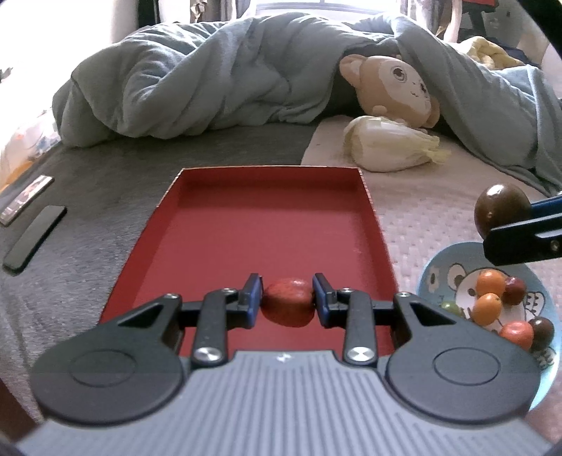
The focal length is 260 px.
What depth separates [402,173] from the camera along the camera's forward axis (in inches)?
14.40

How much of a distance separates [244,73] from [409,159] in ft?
1.154

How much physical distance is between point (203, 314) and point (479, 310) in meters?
0.240

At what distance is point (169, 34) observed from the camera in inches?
15.99

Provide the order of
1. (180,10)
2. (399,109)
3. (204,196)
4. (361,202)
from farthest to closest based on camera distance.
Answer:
1. (180,10)
2. (399,109)
3. (204,196)
4. (361,202)

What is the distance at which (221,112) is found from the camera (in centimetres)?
45.4

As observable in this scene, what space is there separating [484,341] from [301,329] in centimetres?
16.4

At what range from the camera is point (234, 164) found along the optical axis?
39.9cm

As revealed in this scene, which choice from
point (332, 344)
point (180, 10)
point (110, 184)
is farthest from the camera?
point (180, 10)

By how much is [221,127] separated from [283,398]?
51.2 cm

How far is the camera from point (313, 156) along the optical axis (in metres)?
0.394

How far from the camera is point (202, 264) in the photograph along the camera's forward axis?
0.826 feet

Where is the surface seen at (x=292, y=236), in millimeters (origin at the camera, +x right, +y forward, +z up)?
(9, 279, -20)

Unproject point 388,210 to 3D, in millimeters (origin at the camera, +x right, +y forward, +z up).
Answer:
(131, 311, 9)

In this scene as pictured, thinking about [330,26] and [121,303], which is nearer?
[121,303]

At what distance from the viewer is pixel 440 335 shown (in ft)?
0.205

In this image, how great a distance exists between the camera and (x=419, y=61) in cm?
43.6

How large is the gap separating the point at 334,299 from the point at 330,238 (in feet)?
0.534

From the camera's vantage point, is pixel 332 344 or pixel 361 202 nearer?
pixel 332 344

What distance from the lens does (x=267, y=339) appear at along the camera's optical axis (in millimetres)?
195

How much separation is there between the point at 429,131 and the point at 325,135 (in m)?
0.264

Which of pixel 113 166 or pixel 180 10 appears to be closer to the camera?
pixel 113 166

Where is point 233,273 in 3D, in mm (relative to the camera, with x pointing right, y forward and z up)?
(-49, 244, -53)
